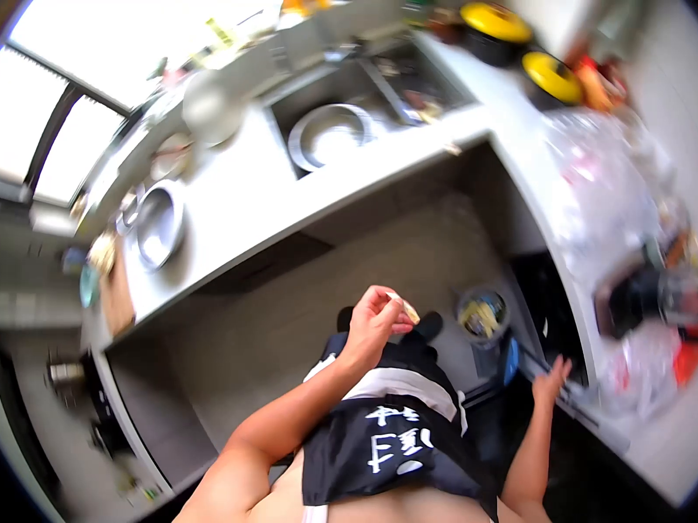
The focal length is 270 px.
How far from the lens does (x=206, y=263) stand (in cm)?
78.9

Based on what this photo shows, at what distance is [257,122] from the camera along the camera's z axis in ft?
2.60

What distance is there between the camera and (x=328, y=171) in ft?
2.49

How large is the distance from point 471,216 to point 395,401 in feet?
3.29

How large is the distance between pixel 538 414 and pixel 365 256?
109.6cm

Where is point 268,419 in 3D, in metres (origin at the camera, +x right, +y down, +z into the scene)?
(-0.115, 0.223, 0.320)

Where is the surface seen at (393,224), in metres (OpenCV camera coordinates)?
(0.216, -0.182, 1.292)

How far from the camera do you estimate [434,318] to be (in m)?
1.27

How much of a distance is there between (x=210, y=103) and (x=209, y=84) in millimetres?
76

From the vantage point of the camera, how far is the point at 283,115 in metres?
0.87

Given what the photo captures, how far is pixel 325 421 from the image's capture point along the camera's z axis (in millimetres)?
363

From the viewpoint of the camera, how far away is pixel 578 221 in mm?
513

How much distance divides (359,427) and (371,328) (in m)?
0.14

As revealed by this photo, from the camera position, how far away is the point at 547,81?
460 millimetres

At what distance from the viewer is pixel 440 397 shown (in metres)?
0.44

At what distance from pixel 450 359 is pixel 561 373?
0.81 m

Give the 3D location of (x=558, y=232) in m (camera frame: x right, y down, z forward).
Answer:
(0.565, -0.074, 0.562)
